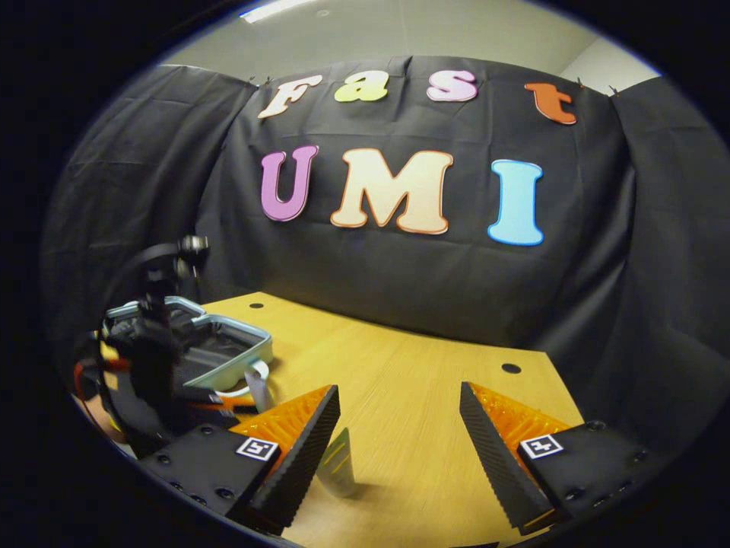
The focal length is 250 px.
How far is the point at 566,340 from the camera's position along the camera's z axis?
1.812 ft

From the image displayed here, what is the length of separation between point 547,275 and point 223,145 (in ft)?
4.861

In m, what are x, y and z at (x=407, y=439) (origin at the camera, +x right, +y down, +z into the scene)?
(0.054, 0.297, 0.293)

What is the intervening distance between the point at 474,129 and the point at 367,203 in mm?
451

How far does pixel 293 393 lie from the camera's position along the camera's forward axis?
1.301 ft

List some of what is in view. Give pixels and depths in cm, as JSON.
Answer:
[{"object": "suitcase", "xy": [235, 349], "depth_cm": 48.6}]

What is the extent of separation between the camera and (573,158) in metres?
0.461

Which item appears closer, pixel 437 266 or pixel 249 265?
pixel 437 266

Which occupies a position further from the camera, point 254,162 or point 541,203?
point 254,162

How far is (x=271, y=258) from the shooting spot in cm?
85.8

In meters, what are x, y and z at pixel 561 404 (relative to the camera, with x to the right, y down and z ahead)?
(0.404, 0.321, 0.310)

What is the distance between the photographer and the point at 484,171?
0.591m

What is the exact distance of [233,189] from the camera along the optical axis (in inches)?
34.49

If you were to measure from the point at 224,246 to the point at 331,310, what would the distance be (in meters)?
0.581

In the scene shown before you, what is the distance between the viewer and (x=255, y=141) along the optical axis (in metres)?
0.822

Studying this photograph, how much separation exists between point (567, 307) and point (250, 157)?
1.345m

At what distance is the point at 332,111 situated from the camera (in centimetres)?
70.9

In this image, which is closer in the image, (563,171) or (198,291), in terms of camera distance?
(563,171)
